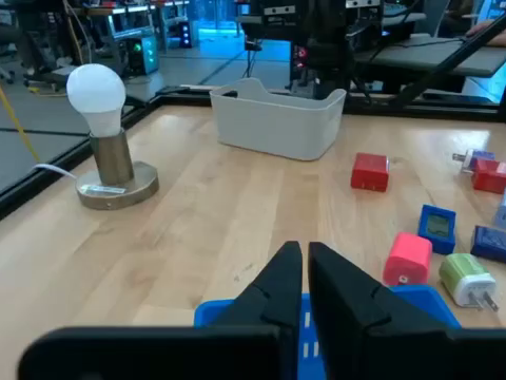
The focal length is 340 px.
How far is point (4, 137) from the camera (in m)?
2.751
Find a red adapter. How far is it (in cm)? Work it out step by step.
Pixel: (407, 264)
Edges: (388, 257), (429, 263)
Size in the image = sqrt((429 - 388)^2 + (263 - 257)^2) = 41 px
Real size ≈ 3.3 cm
Distance from the camera = focal length * real size / size in the image = 340 * 3.3 / 41 = 27.4 cm
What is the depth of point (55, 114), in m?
3.271
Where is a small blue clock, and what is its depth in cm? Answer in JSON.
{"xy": [438, 217], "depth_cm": 37.2}
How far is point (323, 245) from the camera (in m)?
0.103
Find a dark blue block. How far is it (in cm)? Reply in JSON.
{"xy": [498, 246], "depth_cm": 32.4}
